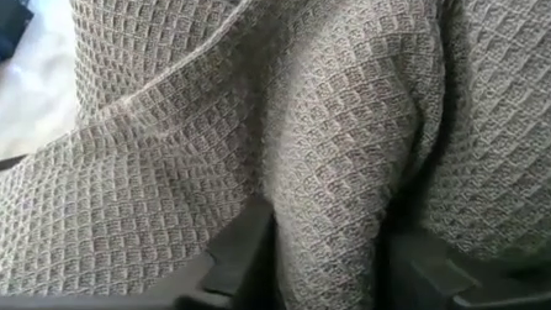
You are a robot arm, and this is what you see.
### I'd like the distance from the camera to the spot at (354, 126). [centimeters] Use a full sentence.
From where the picture was taken, the spot at (354, 126) is about 8.6 cm away.

### Tell me how far it is between the spot at (21, 129) and the spot at (354, 126). [centimeters] Use a full sentence.
Between the spot at (21, 129) and the spot at (354, 126), the distance is 237.9 cm.

### Would the spot at (21, 129) be farther from the viewpoint than the spot at (423, 20)? (Y/N)
Y

### From this vantage point, how far off is the spot at (301, 31)? [centimeters] Tell me briefly.
The camera depth at the spot at (301, 31) is 10.2 cm.

